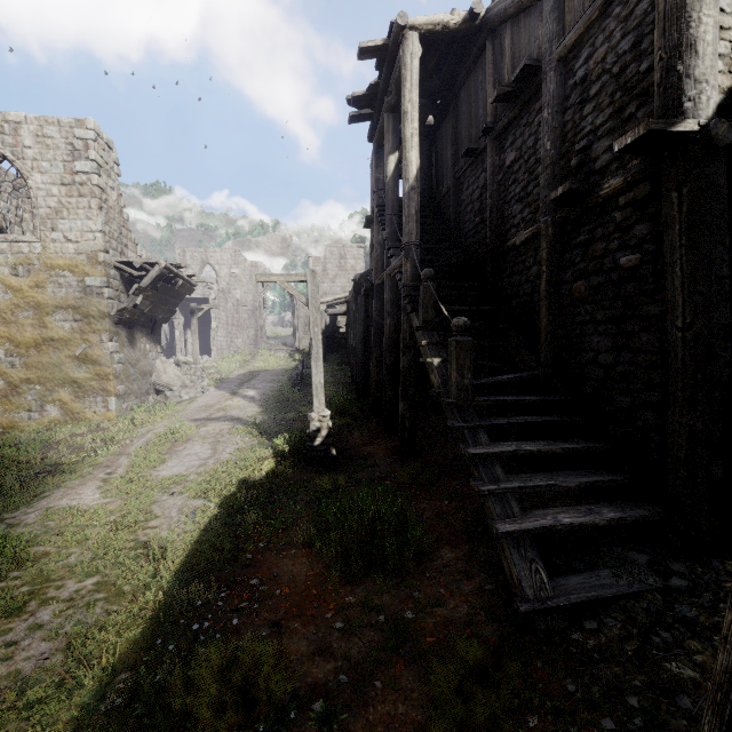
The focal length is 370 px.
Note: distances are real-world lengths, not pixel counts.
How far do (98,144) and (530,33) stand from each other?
15110mm

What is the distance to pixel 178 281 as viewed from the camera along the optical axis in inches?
680

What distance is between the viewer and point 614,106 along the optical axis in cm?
532

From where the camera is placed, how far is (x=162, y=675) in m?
3.44

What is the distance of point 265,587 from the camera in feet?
15.3

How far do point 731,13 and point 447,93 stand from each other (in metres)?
9.14

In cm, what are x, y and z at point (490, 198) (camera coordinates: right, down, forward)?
(307, -415, 905)

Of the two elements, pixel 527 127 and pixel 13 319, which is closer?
pixel 527 127

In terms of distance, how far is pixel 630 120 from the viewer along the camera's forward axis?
5.06 meters

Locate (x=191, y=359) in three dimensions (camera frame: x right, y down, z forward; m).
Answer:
(-14.01, -0.51, 29.41)

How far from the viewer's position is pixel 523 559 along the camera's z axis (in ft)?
13.5

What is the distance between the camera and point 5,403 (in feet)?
44.0

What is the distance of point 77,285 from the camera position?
13734 mm

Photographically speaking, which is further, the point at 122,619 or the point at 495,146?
the point at 495,146

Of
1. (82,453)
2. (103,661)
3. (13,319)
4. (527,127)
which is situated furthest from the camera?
(13,319)

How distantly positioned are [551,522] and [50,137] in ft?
63.2

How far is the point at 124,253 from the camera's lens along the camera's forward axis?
15758 millimetres

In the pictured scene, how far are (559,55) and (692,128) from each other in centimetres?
367

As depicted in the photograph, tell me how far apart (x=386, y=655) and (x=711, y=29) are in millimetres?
7608

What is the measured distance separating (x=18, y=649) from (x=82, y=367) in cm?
1278

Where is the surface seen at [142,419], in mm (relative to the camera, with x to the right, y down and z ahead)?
(-8424, 2004, 13789)

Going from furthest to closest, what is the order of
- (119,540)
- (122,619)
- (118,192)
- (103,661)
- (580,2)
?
(118,192)
(580,2)
(119,540)
(122,619)
(103,661)

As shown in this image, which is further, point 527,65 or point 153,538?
point 527,65
